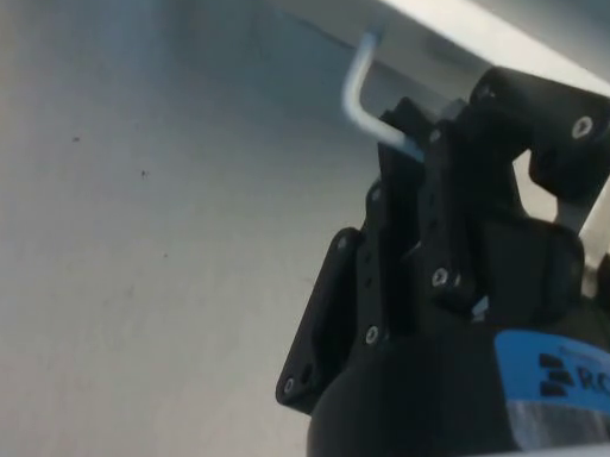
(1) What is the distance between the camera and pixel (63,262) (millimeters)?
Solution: 502 mm
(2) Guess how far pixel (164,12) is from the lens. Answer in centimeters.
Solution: 48.4 cm
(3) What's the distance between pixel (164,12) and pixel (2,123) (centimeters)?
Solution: 12.7 cm
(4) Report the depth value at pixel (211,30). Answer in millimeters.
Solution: 493 mm
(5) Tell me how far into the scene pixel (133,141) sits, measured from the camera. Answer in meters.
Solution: 0.497 m
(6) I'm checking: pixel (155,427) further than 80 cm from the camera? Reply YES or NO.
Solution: NO
